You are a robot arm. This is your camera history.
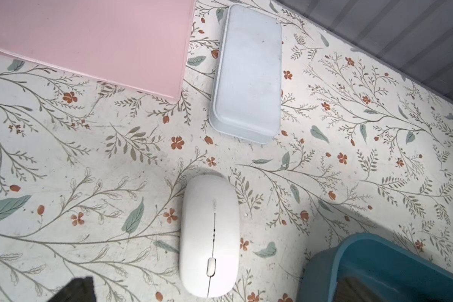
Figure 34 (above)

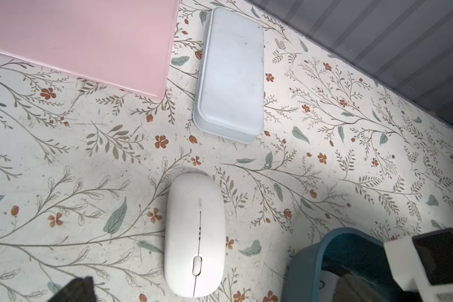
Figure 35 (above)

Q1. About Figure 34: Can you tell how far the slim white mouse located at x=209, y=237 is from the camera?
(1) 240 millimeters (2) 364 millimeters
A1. (1) 240 millimeters

